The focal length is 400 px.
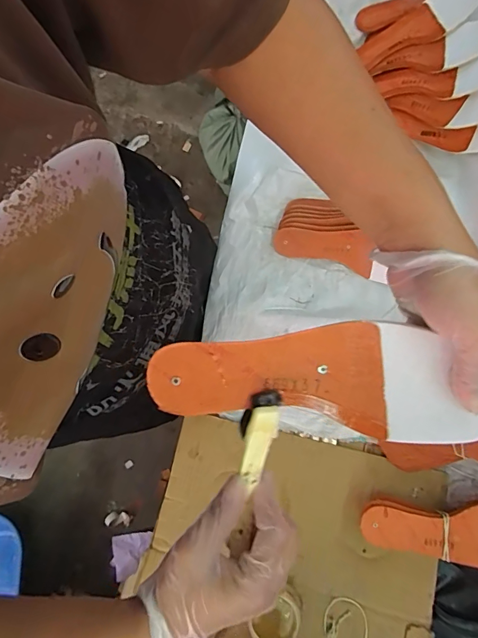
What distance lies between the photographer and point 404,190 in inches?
9.79

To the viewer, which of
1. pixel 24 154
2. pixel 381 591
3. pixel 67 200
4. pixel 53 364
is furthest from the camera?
pixel 381 591

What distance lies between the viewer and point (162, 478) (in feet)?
4.490

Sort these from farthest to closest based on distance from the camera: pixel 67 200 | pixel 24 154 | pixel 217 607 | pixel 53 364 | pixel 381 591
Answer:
pixel 381 591, pixel 217 607, pixel 53 364, pixel 67 200, pixel 24 154

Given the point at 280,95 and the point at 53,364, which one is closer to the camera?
the point at 53,364

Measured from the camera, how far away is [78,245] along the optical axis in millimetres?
230

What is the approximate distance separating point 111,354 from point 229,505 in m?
0.154

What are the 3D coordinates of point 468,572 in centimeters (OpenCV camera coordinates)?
(34.0, 37.5, 59.4)

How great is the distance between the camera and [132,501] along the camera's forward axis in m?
1.360

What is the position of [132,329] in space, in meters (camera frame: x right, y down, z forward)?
(-0.092, 0.009, 0.353)

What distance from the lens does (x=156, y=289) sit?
0.379m

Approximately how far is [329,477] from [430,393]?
16.34 inches

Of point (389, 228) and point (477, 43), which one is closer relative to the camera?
point (389, 228)

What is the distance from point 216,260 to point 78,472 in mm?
1031

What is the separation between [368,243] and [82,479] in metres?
1.215

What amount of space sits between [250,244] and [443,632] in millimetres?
666

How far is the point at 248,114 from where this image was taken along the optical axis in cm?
31.6

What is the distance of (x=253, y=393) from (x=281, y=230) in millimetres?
460

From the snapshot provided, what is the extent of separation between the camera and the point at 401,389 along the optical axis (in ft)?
0.931

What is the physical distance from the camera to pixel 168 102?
162.3cm

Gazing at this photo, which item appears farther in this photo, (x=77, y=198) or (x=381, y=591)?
(x=381, y=591)

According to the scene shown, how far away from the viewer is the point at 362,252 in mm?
681

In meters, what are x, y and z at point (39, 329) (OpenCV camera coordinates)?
(-0.111, 0.006, 0.228)
